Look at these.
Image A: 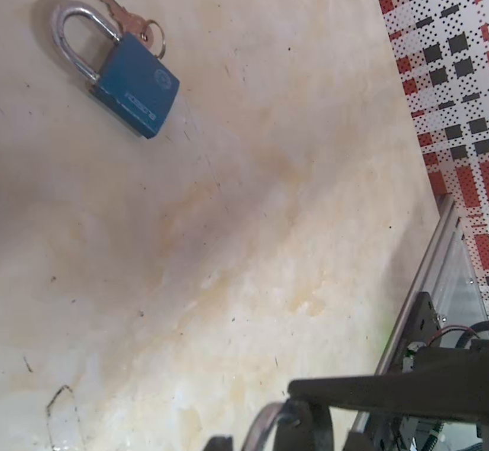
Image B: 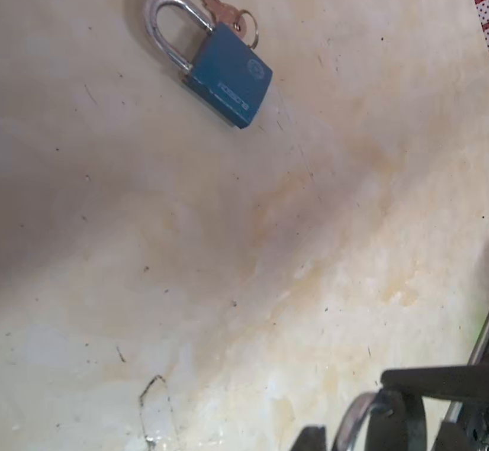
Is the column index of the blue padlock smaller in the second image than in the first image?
No.
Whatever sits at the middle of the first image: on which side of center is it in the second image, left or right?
Right.
